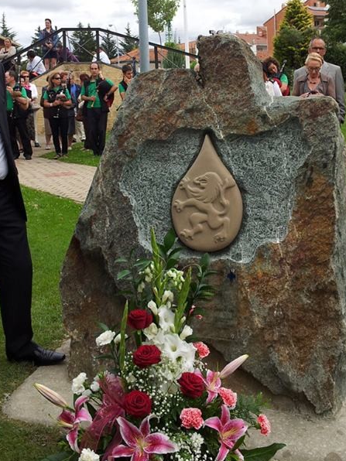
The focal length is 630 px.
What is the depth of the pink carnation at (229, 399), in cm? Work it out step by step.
Edges: (229, 388), (229, 409)
True size ~ 8.6 cm
Size in pixels = 409 - 388 = 21 px
Depth = focal length * true size / size in pixels = 630 * 8.6 / 21 = 258.0 cm
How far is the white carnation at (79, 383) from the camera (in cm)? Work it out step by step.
Edges: (81, 372), (77, 394)
True size ~ 9.7 cm
Size in pixels = sqrt((81 - 77)**2 + (394 - 372)**2) = 22 px
Depth = focal length * true size / size in pixels = 630 * 9.7 / 22 = 277.8 cm
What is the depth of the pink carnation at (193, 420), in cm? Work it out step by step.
Edges: (179, 419), (203, 420)
True size ~ 9.3 cm
Size in pixels = sqrt((203 - 179)**2 + (420 - 419)**2) = 24 px
Depth = focal length * true size / size in pixels = 630 * 9.3 / 24 = 244.1 cm
